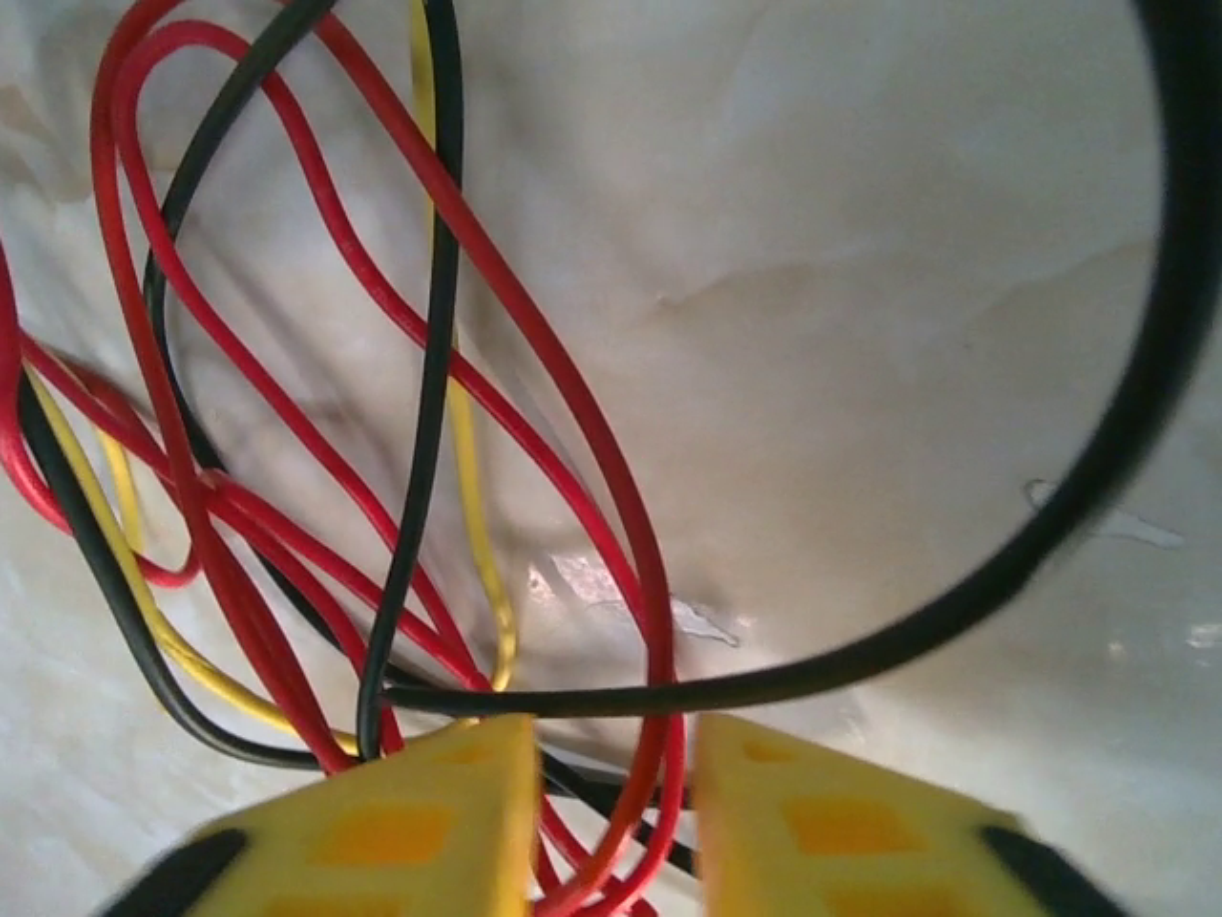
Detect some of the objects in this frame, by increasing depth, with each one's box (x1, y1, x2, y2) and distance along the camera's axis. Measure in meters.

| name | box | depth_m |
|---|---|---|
| black cable | [355, 0, 464, 760] | 0.103 |
| yellow wire | [411, 0, 517, 692] | 0.111 |
| red wire | [92, 0, 684, 915] | 0.111 |
| black cable | [143, 0, 693, 873] | 0.134 |
| yellow wire | [95, 428, 143, 554] | 0.144 |

